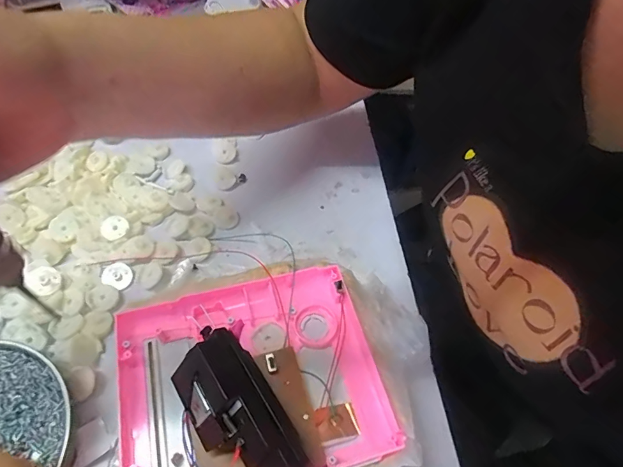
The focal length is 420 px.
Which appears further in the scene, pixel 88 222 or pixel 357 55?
pixel 88 222

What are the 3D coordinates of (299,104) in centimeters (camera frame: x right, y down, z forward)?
(-1.0, -10.3, 33.6)

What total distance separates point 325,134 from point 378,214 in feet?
0.374

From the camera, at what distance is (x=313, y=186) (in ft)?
1.399

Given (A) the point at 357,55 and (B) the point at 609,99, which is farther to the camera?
(A) the point at 357,55

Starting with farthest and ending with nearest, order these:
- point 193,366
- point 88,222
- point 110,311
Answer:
point 88,222
point 110,311
point 193,366

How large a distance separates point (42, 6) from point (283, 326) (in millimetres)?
558

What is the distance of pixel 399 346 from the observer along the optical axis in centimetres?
30.0

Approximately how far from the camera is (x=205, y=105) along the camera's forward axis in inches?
10.42

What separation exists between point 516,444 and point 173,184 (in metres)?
0.369

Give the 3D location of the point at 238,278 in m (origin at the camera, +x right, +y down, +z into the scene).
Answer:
(-0.054, 0.033, 0.312)

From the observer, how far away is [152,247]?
36.4 cm

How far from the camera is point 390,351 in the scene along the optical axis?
29.5 cm

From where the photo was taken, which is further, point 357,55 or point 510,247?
point 357,55

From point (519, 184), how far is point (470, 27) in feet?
0.335

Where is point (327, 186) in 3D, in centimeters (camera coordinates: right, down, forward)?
(1.6, -4.8, 42.6)

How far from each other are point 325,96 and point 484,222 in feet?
0.600

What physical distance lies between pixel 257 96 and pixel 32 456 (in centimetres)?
28.0

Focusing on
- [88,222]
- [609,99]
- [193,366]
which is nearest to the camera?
[609,99]

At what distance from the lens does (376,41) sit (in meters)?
0.288

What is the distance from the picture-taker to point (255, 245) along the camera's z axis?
1.241ft

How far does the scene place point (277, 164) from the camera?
1.437 ft

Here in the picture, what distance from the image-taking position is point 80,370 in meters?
0.299
